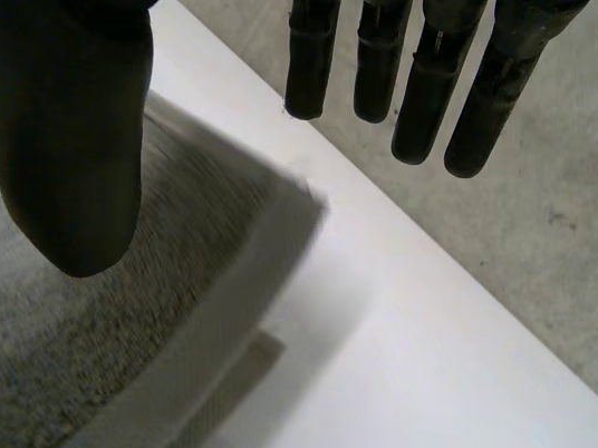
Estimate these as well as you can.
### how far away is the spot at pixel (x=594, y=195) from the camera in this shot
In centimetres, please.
42.5 centimetres

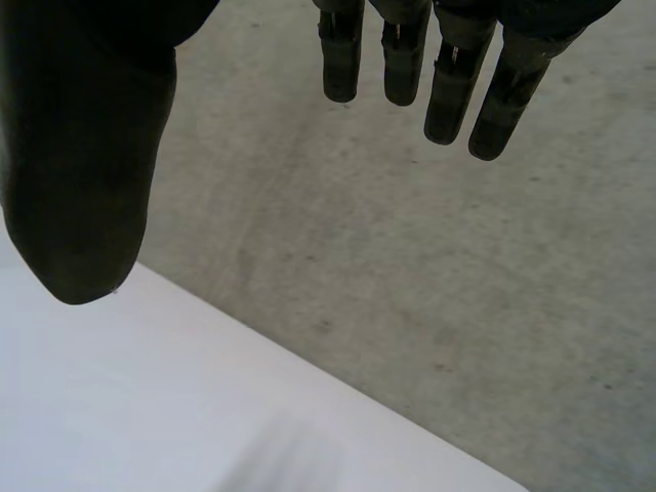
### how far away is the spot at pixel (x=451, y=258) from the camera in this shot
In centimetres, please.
65.3 centimetres

